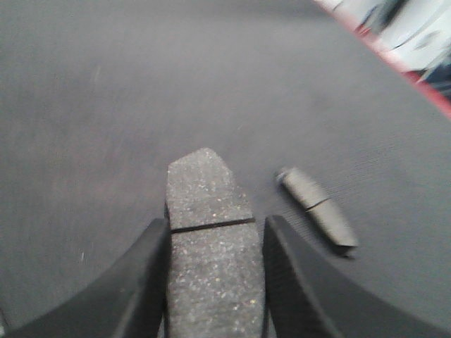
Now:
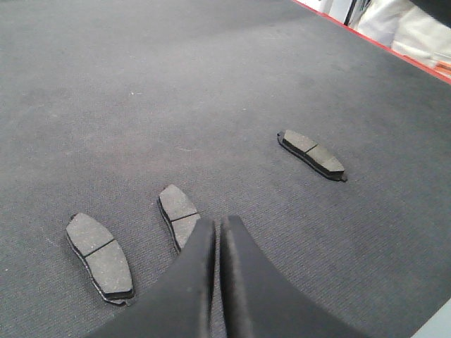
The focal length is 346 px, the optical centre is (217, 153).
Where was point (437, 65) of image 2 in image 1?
out of view
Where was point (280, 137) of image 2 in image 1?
[282, 177]
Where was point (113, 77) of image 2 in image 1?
[76, 45]
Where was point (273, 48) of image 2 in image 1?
[287, 50]
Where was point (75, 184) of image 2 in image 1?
out of view
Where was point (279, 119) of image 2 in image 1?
[281, 148]
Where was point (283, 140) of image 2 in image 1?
[285, 183]
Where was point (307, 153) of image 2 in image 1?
[313, 209]
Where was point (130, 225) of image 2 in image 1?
[39, 292]
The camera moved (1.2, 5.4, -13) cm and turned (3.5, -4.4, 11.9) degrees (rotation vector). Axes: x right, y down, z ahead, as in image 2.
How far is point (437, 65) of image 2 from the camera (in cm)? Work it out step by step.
Same point in image 1: out of view, so can't triangulate
Estimated depth ≈ 78.6 cm
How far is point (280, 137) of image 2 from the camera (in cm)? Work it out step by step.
Same point in image 1: (282, 177)
Lens distortion: small
Corrected for the turn = (282, 177) rotated by (-3.5, 4.4, -11.9) degrees = (316, 182)
Parallax in y = 182 − 137 = 45 px
Pixels from centre = 182 − 153 = 29 px
Depth = (focal length × move down − pixels from centre × move ahead) / parallax = (346 × 5.4 − 29 × (-13)) / 45 = (1868.4 − (-377)) / 45 = 2245.4 / 45 = 49.9 cm
